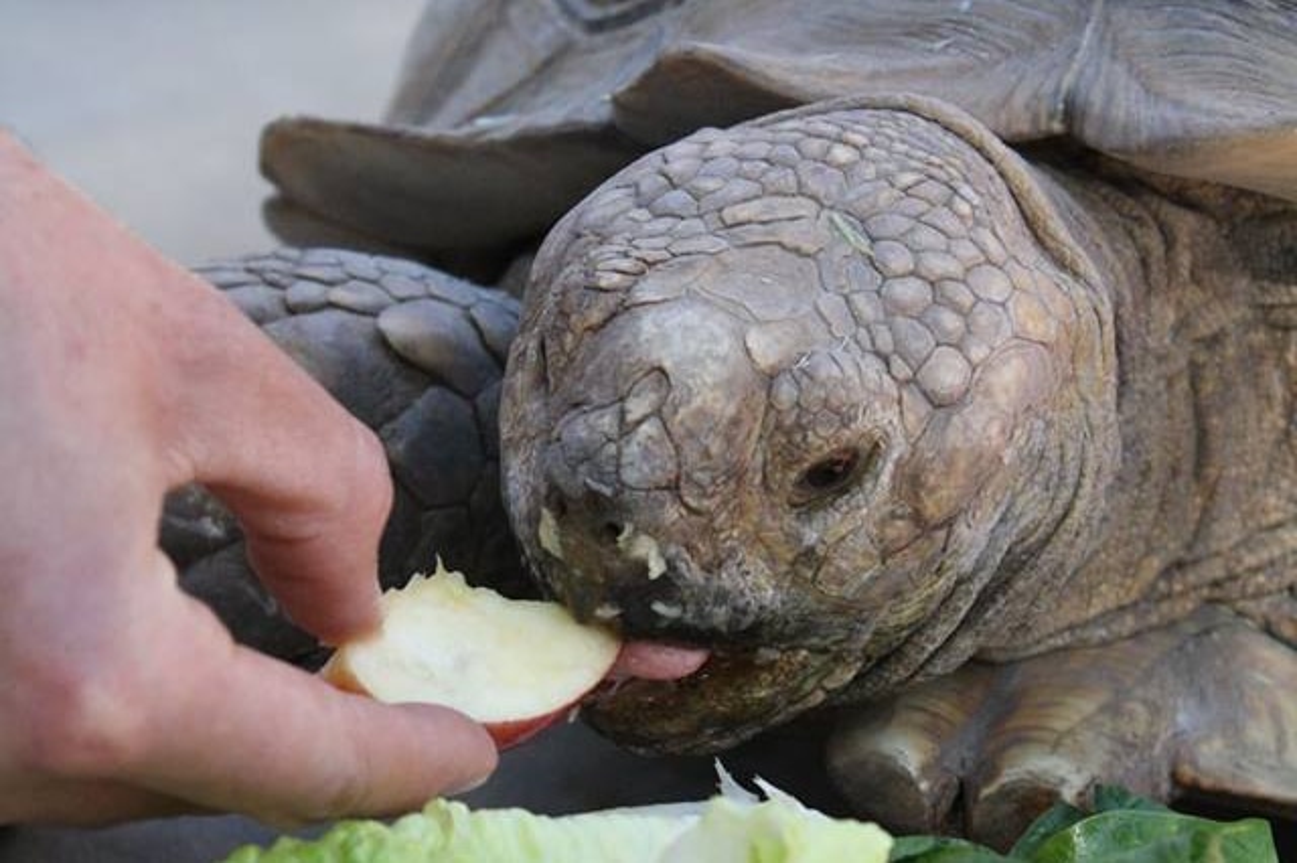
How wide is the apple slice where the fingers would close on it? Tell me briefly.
Maybe 0.030 m.
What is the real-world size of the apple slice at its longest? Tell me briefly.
0.063 m.
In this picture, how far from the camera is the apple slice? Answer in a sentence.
I'd say 0.799 m.
